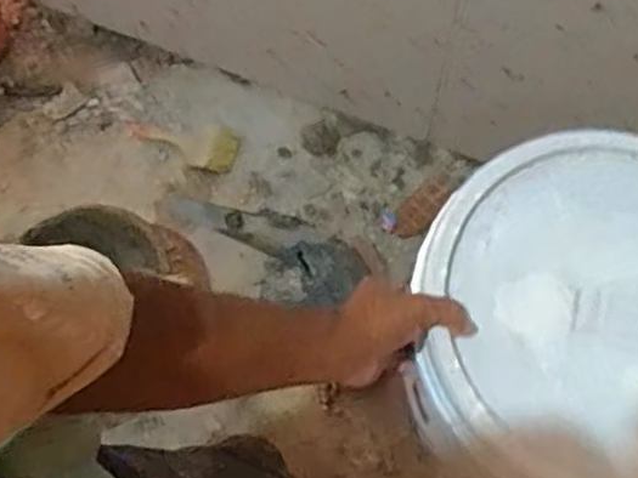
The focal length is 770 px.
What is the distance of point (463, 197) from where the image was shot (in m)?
0.652

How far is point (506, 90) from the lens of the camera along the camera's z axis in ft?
3.838

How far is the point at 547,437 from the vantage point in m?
0.588

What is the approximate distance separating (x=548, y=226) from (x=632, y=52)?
1.501 ft

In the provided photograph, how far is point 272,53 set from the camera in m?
1.417

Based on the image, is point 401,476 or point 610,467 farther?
point 401,476

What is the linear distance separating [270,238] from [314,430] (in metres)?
0.345

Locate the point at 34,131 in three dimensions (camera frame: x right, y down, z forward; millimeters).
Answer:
(-568, -215, 1554)

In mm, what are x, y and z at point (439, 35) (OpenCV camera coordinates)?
(181, -307, 1146)

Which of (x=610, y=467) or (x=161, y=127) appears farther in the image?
(x=161, y=127)

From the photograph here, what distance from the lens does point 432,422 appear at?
0.815 meters

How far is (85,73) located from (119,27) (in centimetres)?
11.8

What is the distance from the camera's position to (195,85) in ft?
5.070

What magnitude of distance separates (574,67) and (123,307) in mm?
855

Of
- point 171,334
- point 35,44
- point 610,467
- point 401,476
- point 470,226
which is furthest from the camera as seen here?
point 35,44

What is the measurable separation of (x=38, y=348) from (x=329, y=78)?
3.705ft

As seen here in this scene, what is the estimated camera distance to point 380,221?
4.788 ft

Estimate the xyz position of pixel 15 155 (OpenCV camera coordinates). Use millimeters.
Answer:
(-602, -166, 1546)

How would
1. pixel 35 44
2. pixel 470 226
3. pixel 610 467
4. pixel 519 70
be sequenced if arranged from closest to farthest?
1. pixel 610 467
2. pixel 470 226
3. pixel 519 70
4. pixel 35 44

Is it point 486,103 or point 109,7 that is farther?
point 109,7

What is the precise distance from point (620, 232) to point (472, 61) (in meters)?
0.574

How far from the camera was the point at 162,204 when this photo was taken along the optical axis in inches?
58.08

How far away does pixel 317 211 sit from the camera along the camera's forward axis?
1.476 m
